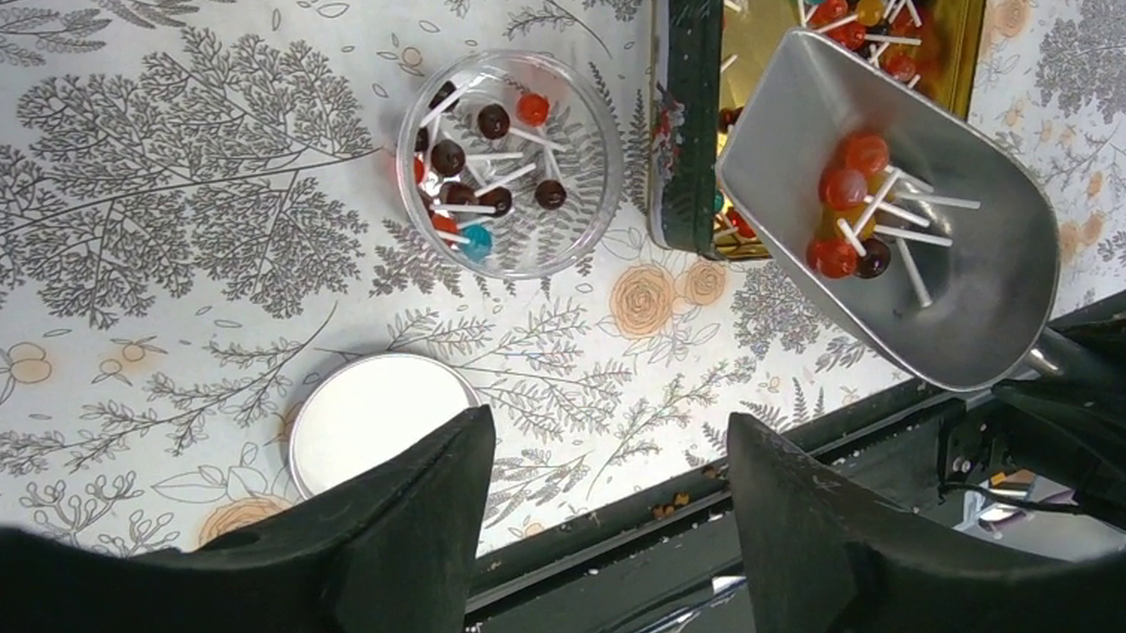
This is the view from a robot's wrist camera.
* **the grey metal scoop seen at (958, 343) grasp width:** 0.078m
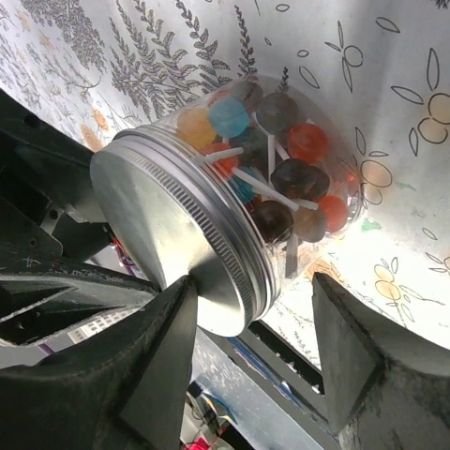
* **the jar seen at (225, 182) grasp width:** 0.097m
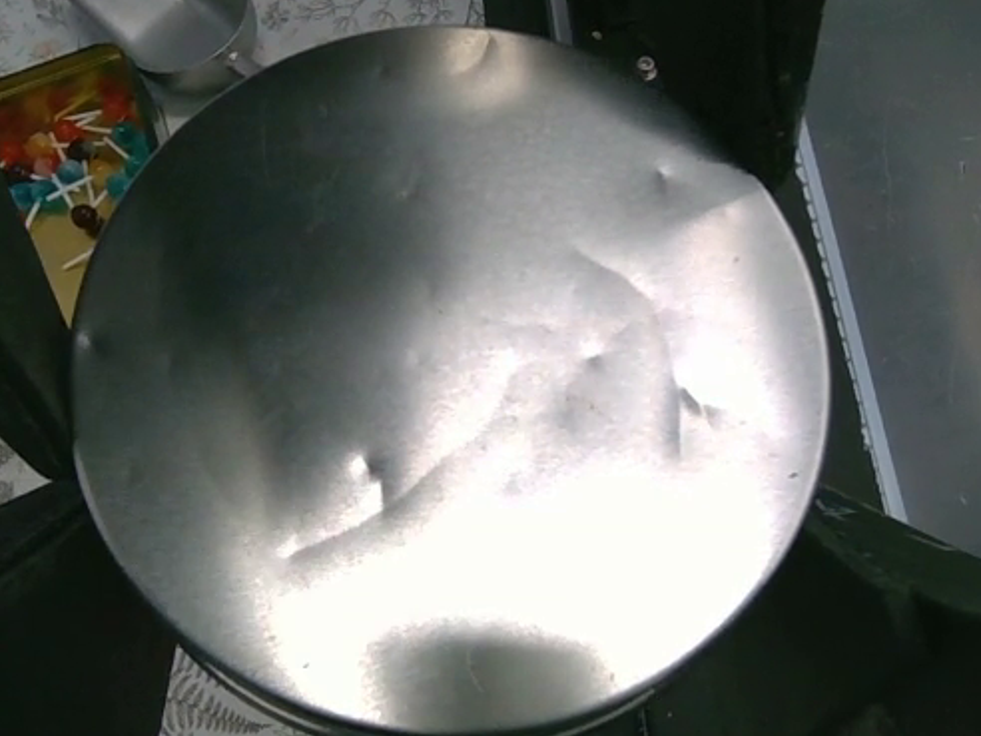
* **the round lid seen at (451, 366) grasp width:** 0.079m
